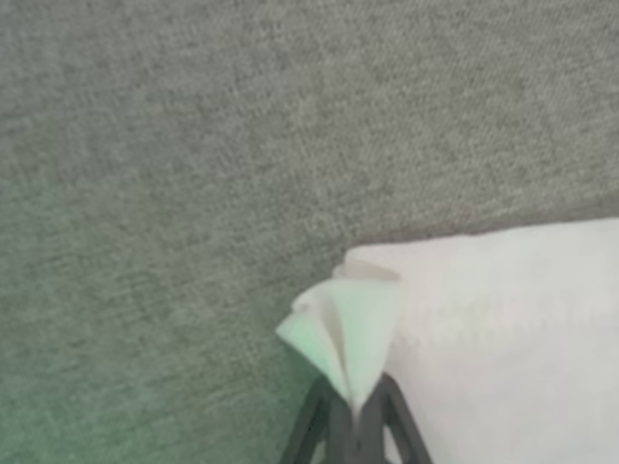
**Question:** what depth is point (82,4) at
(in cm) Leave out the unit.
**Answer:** 11.3

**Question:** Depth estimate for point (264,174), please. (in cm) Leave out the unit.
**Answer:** 11.2

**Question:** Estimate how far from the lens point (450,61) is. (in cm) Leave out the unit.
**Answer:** 12.1

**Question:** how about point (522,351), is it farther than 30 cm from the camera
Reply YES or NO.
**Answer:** NO

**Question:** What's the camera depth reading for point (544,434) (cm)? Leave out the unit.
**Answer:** 11.1

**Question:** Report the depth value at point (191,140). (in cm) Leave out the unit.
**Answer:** 11.1

